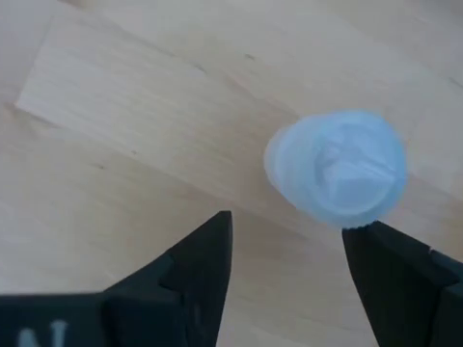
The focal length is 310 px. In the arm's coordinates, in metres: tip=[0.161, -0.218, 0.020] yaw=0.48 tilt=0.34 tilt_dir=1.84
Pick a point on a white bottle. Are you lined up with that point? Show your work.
White bottle: pixel (335, 155)
Going straight down, the gripper lands at: (281, 212)
Gap right in the image ≈ 0.006 m
Gap up in the image ≈ 0.024 m
Image right, in the arm's axes = (cos(yaw), sin(yaw)) = (cos(0.48), sin(0.48)) = (0.887, 0.462)
Image up, in the arm's axes = (-sin(yaw), cos(yaw)) = (-0.462, 0.887)
Move = gap right × image right + gap up × image up = 0.006 × (0.887, 0.462) + 0.024 × (-0.462, 0.887) = (-0.006, 0.024) m
Goal = tip + move = (0.161, -0.218) + (-0.006, 0.024) = (0.155, -0.194) m
Length of the move = √((-0.006)² + 0.024²) = 0.025 m
Lined up (within 0.02 m)? 0.025 ≥ 0.02, so no
